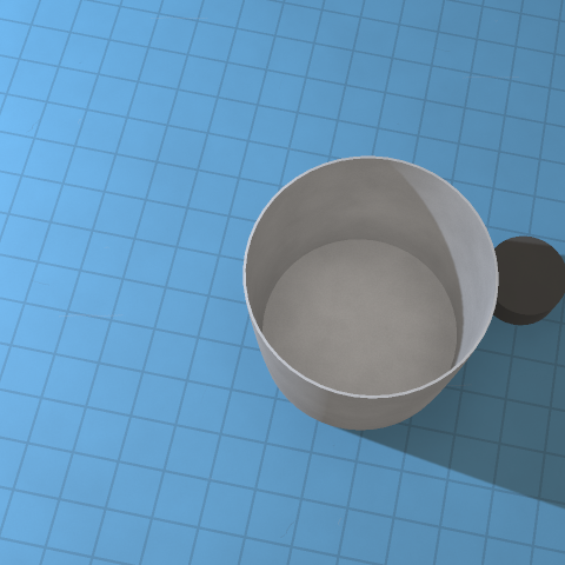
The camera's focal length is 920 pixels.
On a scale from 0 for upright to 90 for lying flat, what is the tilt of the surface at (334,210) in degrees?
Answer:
~2 degrees
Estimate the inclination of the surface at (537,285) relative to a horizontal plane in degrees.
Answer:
~0 degrees
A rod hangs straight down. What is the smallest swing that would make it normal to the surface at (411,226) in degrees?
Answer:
~88 degrees
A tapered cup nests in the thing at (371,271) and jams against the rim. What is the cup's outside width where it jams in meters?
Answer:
~0.116 metres
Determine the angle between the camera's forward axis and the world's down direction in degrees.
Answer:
~18 degrees
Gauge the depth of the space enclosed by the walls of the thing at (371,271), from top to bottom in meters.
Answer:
~0.103 metres
